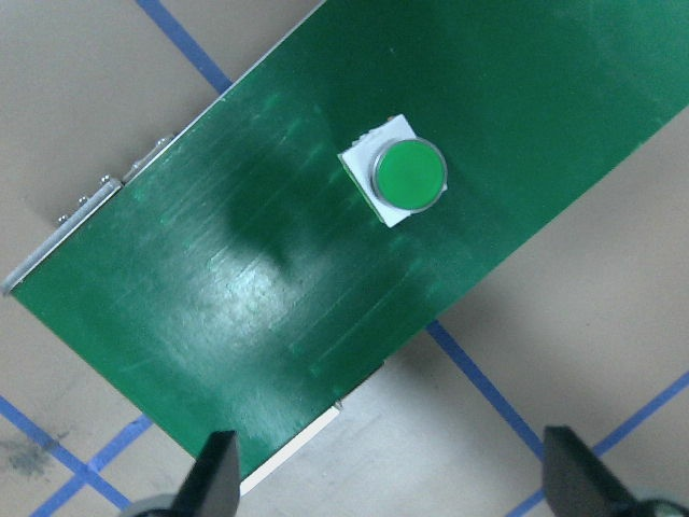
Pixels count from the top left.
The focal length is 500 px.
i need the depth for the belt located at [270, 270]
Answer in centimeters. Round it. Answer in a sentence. The belt located at [270, 270] is at a depth of 24 centimeters.
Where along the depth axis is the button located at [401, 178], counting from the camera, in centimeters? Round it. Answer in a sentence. From the viewpoint of this photo, the button located at [401, 178] is 22 centimeters away.
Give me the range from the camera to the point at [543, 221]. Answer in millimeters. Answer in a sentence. The distance between the lens and the point at [543, 221] is 246 millimeters.
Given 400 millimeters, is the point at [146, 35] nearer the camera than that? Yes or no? yes
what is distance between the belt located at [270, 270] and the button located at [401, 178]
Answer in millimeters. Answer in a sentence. The distance of the belt located at [270, 270] from the button located at [401, 178] is about 77 millimeters.
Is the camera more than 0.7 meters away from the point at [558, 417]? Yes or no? no
